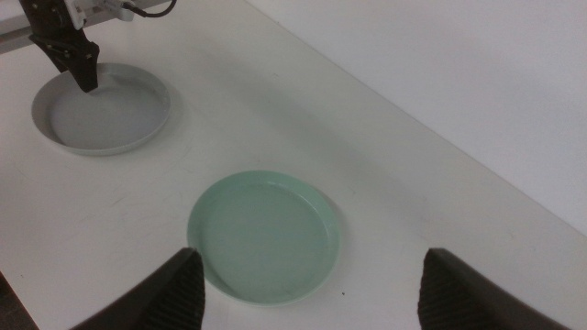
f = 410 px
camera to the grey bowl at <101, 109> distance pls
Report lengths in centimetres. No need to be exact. 62 centimetres.
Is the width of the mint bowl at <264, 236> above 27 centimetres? No.
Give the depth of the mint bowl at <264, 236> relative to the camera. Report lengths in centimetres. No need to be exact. 52 centimetres.
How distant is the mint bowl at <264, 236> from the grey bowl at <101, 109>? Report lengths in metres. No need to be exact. 0.32 metres.
